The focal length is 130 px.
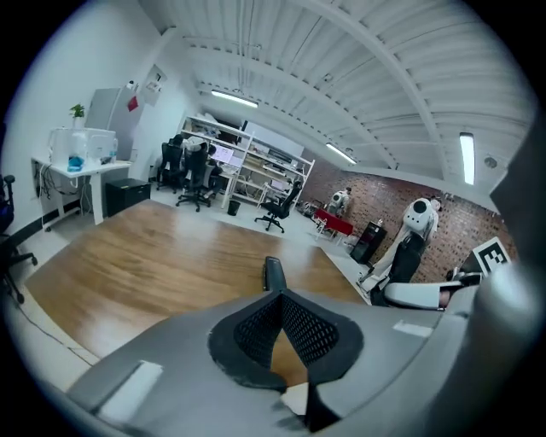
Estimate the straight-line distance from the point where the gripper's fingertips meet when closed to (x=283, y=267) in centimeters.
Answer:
33.6

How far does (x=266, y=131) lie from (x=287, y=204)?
431.8 cm

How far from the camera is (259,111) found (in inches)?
110.96

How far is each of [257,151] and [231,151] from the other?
75.8cm

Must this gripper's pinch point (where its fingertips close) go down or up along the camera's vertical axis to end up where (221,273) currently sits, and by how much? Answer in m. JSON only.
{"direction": "down", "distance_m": 0.086}

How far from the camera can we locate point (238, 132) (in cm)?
274.9

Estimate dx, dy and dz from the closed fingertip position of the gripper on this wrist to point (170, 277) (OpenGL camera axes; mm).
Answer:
(-234, -74, -108)

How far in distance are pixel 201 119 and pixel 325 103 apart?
2.76m

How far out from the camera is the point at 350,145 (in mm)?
2974

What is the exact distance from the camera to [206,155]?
1.66 meters

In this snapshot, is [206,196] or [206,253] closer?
[206,253]

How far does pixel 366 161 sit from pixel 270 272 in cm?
450.7

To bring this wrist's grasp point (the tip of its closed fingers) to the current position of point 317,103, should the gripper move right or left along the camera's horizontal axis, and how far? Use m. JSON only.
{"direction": "right", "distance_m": 0.843}

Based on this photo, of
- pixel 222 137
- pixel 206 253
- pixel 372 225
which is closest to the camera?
pixel 206 253

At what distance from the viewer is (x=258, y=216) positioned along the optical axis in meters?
2.80

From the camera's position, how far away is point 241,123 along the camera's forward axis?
3.64 metres

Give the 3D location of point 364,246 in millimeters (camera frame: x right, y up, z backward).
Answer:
(2014, -613, -2501)

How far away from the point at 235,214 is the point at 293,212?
8.681ft

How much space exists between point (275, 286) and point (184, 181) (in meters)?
2.19

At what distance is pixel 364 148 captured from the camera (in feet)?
8.66

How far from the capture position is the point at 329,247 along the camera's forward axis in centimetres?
273.7

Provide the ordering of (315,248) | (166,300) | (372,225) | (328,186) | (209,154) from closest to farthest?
(166,300), (315,248), (209,154), (372,225), (328,186)

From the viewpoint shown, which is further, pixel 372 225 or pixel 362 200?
pixel 362 200

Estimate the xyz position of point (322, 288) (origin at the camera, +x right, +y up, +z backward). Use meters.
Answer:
(0.160, -0.234, -0.388)

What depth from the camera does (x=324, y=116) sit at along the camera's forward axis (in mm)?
2287

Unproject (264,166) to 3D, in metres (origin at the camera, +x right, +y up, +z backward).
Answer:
(-0.248, 1.325, -3.120)

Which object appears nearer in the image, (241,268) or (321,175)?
(241,268)
